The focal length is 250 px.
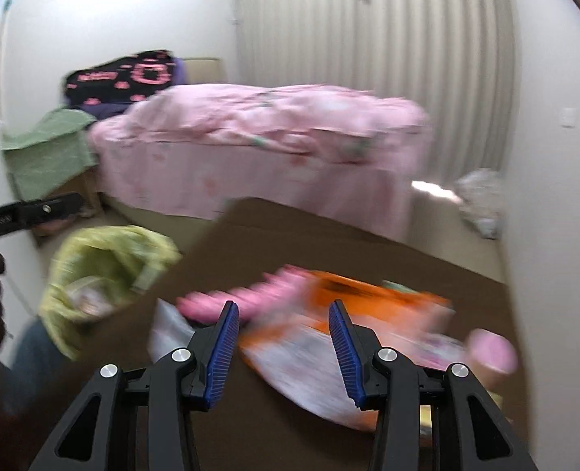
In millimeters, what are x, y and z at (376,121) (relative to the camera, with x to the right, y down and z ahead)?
(158, -210, 410)

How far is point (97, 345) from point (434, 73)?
2355 millimetres

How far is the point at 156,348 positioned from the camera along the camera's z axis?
198 millimetres

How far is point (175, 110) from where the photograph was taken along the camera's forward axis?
0.612 m

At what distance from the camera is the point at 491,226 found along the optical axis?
128.5 centimetres

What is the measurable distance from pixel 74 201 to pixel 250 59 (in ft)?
9.380

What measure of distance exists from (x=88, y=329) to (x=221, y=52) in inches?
112.03

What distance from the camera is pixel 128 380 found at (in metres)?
0.062

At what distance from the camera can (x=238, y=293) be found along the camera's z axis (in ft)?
0.845

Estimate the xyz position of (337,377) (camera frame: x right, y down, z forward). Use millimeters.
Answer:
(36, 105, 164)

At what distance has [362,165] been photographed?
461 mm

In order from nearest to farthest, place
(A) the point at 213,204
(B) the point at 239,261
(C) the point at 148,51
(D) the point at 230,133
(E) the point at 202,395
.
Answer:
(E) the point at 202,395
(B) the point at 239,261
(D) the point at 230,133
(A) the point at 213,204
(C) the point at 148,51

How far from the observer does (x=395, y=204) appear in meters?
0.521

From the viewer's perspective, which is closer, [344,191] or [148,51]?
[344,191]

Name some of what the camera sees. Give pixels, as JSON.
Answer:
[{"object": "white wall", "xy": [560, 235]}, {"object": "green cloth", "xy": [47, 150]}]

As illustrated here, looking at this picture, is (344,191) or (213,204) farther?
(213,204)

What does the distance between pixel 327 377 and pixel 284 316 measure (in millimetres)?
79

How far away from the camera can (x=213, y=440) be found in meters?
0.146
